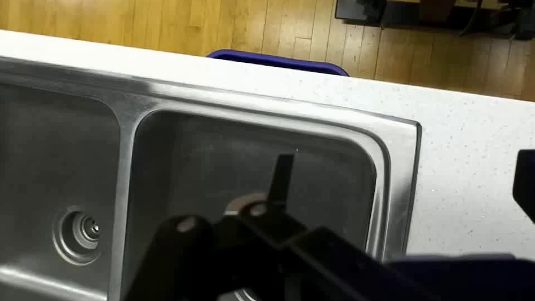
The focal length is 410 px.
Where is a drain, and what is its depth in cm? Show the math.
Location: (77, 230)
Endpoints: (76, 207), (76, 265)
Size in pixels = 265 - 207 = 58 px
Actual size ~ 11.1 cm
Depth = focal length * actual size / size in pixels = 410 * 11.1 / 58 = 78.5 cm
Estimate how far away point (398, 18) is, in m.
1.287
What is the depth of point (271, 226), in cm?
10.5
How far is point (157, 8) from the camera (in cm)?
154.2
